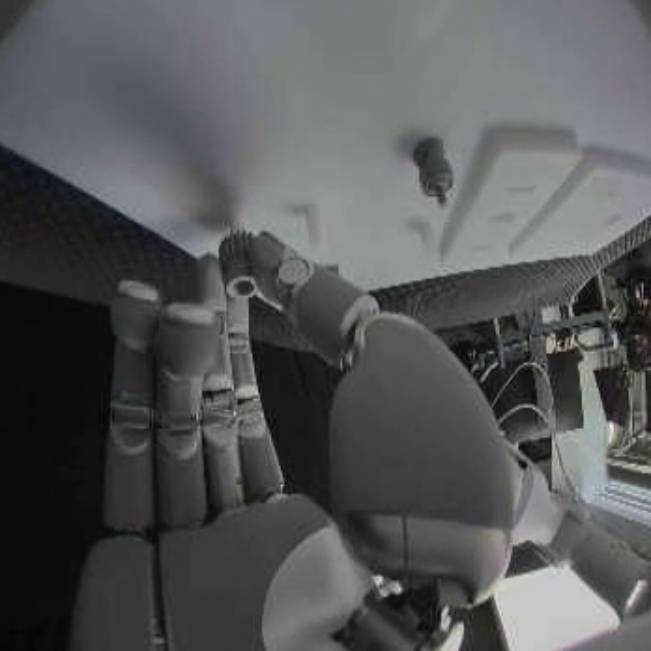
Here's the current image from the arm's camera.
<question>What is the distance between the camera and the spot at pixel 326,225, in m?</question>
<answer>About 0.142m from the camera.</answer>
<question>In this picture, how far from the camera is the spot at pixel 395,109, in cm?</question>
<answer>About 7.7cm.</answer>
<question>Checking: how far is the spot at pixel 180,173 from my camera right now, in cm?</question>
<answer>Approximately 8.3cm.</answer>
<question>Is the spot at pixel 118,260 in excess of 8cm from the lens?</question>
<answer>Yes</answer>
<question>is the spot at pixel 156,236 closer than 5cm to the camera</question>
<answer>No</answer>
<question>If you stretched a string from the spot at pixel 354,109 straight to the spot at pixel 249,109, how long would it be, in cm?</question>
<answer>They're about 3.5cm apart.</answer>
